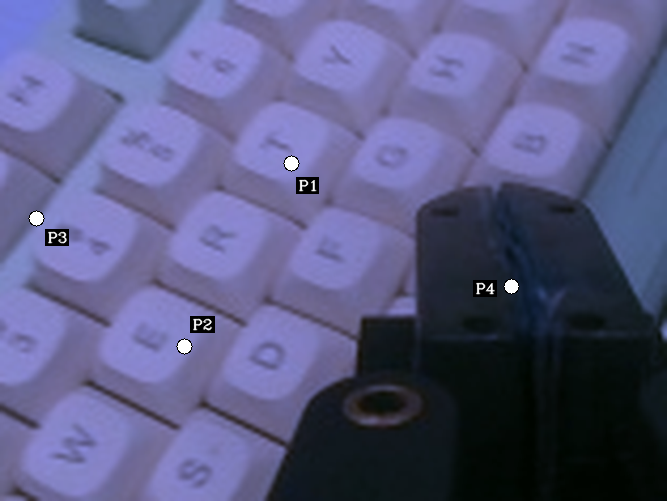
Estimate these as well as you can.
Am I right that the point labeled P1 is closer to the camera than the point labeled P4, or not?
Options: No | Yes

No

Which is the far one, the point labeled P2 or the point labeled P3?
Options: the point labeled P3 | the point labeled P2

the point labeled P3

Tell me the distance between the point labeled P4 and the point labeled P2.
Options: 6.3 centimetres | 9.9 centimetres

6.3 centimetres

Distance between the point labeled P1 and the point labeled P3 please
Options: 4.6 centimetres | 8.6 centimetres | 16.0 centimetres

4.6 centimetres

